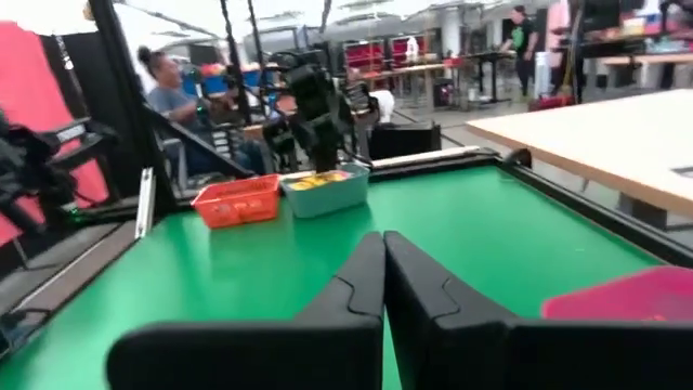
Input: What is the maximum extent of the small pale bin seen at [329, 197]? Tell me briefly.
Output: About 15.5cm.
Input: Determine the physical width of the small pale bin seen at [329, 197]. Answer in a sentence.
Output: That'd be about 7.7cm.
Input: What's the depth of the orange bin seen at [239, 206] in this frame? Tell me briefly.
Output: 68.7cm or so.
